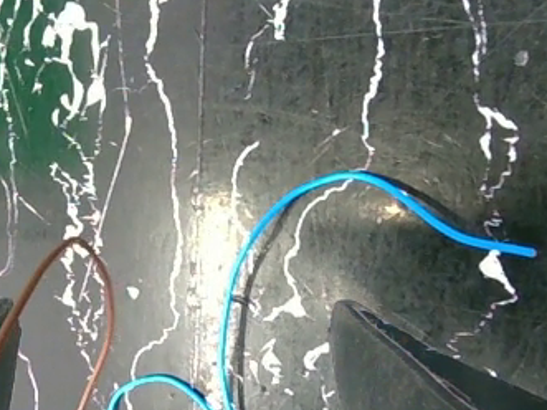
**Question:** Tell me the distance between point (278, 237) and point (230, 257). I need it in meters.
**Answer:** It comes to 0.019 meters.

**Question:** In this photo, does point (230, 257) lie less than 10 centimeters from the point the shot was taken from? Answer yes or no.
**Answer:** No.

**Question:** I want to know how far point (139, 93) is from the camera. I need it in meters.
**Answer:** About 0.220 meters.

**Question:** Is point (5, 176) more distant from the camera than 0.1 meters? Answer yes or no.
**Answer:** Yes.

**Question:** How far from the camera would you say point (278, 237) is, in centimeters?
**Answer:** That's 19.6 centimeters.

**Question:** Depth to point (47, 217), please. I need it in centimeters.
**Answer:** Its depth is about 25.2 centimeters.

